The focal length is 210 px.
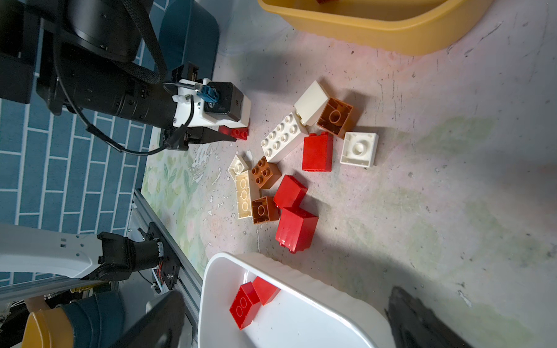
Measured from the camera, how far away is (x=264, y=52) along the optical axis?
0.343 meters

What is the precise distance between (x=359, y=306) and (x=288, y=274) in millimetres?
78

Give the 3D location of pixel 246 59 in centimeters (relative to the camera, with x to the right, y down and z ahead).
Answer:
(-5.6, -18.9, 37.3)

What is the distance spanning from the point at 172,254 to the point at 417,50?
0.546m

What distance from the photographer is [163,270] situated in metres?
0.503

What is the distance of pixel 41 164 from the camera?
1.817 feet

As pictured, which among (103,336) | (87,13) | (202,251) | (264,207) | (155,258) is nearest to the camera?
(87,13)

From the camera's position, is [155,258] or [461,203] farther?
[155,258]

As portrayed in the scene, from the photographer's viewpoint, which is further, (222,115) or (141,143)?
(141,143)

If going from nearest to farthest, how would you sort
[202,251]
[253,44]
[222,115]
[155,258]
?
1. [222,115]
2. [253,44]
3. [202,251]
4. [155,258]

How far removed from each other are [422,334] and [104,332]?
0.904 metres

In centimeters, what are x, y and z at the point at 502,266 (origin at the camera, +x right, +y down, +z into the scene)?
(16.4, 6.3, 15.1)

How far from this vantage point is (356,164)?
0.216 m

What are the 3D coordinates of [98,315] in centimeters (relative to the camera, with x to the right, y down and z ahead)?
(-55.9, 41.0, 64.2)

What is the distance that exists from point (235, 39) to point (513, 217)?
446 mm

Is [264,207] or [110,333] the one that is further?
[110,333]

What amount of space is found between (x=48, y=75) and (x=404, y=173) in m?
0.324

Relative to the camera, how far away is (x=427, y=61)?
0.194 meters

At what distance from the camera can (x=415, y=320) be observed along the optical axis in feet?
0.237

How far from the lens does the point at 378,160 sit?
0.700ft

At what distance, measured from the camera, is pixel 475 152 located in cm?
16.6

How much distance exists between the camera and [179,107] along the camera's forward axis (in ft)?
0.852

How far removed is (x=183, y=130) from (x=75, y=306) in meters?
0.775
